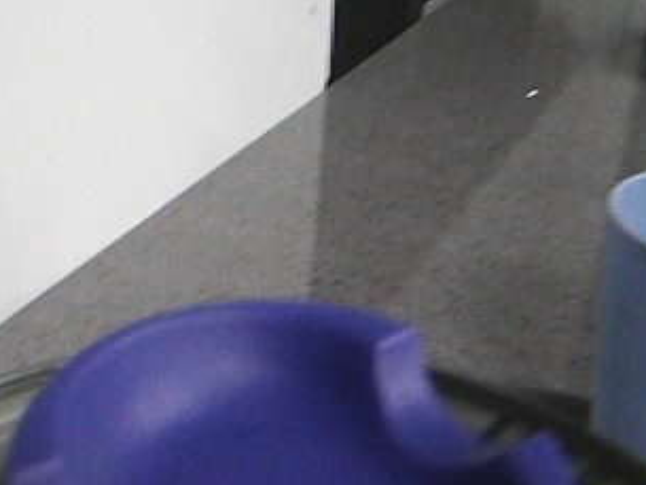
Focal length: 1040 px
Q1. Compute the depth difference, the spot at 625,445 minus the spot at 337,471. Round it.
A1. ~28 centimeters.

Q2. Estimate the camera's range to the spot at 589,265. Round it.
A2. ~57 centimeters.

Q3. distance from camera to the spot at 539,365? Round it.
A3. ~48 centimeters.

